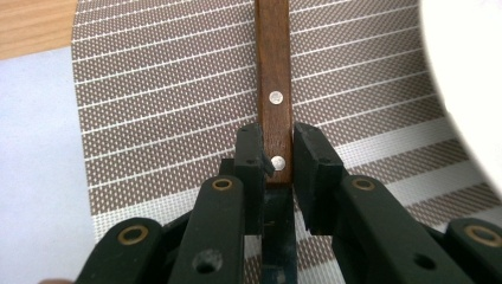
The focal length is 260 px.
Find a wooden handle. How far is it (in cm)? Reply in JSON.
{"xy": [274, 89], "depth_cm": 10.3}
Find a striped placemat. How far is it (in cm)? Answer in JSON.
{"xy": [166, 89], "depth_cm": 12.5}
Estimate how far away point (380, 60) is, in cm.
13.2
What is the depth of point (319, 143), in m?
0.087
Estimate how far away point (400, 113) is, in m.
0.124
